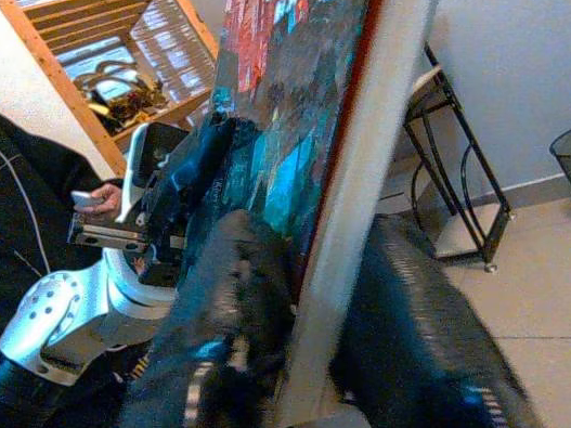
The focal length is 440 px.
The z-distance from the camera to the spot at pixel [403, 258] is 6.7cm.
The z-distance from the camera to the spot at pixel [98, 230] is 20.8cm.
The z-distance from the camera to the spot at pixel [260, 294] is 6.5cm.
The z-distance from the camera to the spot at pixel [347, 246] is 6.8cm.
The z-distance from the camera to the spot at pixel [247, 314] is 6.2cm.
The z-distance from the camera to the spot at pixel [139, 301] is 23.8cm.
